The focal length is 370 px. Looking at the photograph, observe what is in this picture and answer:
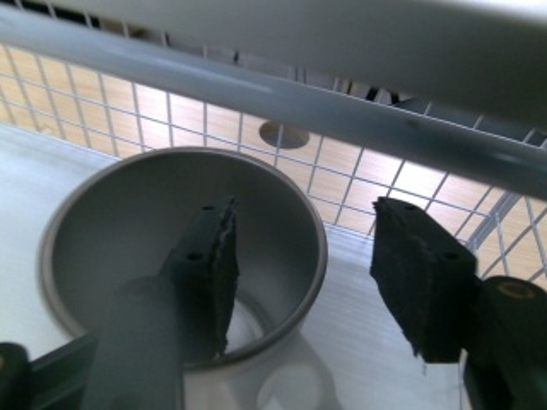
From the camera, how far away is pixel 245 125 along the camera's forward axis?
361 mm

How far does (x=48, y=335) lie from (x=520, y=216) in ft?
1.155

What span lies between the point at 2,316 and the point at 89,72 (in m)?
0.291

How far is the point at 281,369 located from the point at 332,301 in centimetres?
5.2

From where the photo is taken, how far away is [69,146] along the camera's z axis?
294 mm

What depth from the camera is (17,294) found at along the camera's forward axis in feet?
0.668

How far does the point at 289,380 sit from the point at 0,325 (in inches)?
5.99

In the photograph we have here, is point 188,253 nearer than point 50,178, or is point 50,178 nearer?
point 188,253

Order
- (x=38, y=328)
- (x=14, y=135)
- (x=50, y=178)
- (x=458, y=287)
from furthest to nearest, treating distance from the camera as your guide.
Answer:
1. (x=14, y=135)
2. (x=50, y=178)
3. (x=38, y=328)
4. (x=458, y=287)

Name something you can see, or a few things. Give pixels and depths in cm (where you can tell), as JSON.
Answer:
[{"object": "grey metal cup", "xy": [159, 212], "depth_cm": 16.9}, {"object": "metal bar", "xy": [253, 81]}]

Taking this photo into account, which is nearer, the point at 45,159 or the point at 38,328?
the point at 38,328

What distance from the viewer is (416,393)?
0.191 meters

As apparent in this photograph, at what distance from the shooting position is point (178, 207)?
0.171 metres

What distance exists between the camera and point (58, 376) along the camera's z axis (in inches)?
2.29

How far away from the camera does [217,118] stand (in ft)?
1.180

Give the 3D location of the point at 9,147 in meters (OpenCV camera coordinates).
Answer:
(-0.205, -0.044, 0.286)

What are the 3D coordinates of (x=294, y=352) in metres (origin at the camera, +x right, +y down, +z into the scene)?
(0.011, 0.078, 0.197)

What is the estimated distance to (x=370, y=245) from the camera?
0.840 feet
